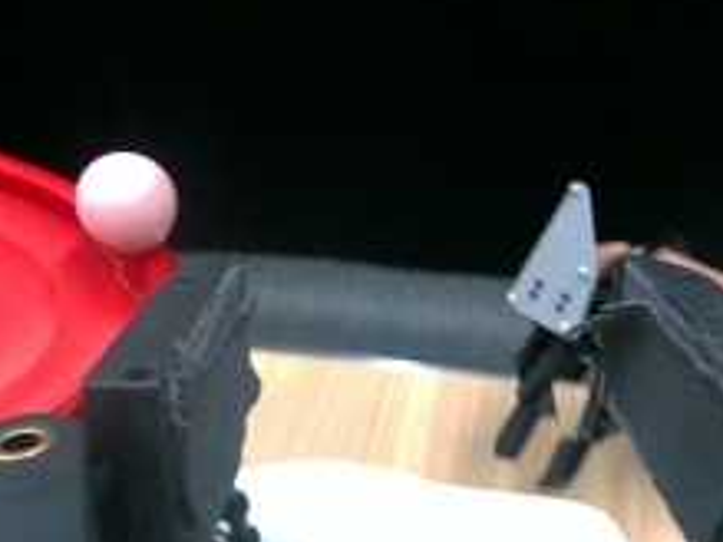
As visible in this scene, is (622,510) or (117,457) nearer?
(117,457)

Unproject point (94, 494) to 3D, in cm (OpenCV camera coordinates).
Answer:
(-2.5, 2.1, 6.7)

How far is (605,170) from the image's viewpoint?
1.047 m

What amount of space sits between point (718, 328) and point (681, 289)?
1.3 centimetres

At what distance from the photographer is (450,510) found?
40.8 cm

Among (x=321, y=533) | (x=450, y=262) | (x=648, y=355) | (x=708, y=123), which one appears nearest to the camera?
(x=648, y=355)

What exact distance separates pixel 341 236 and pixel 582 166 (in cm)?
40.3

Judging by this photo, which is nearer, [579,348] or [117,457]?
[117,457]

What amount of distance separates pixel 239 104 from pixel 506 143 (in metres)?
0.404

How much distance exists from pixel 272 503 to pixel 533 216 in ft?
2.662

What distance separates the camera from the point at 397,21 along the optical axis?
98.5 cm

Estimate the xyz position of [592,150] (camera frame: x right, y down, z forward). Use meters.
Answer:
(0.332, -0.172, 1.033)

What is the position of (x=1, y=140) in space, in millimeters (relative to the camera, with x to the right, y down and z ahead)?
(-601, -216, 1226)

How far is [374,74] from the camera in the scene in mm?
1034

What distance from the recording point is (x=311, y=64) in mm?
1044

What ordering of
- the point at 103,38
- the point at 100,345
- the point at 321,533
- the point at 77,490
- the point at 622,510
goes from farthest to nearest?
the point at 103,38
the point at 622,510
the point at 321,533
the point at 100,345
the point at 77,490

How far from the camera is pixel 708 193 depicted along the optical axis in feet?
3.396

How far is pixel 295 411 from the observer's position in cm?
59.9

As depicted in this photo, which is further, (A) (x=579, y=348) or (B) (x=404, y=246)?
(B) (x=404, y=246)

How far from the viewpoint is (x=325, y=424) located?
58.4 centimetres

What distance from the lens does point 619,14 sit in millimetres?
922

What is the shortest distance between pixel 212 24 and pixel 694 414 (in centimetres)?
104.8

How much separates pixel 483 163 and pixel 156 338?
103.2 cm
